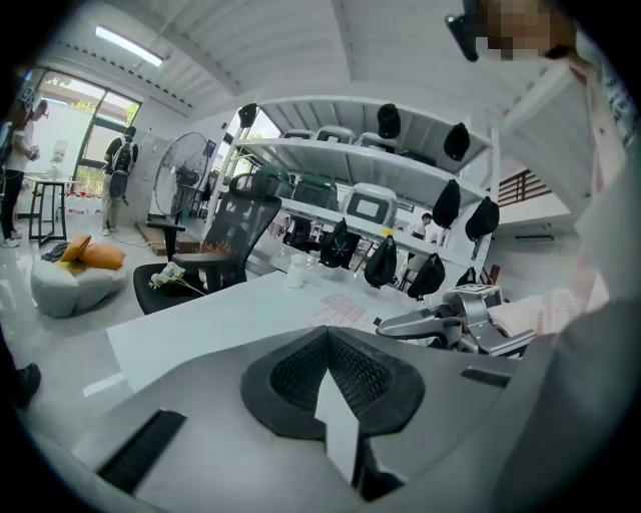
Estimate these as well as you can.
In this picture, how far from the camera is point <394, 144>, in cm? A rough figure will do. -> 83
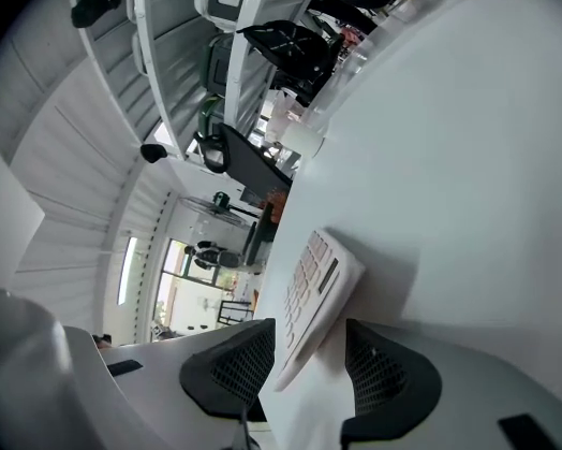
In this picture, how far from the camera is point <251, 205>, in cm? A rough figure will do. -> 429
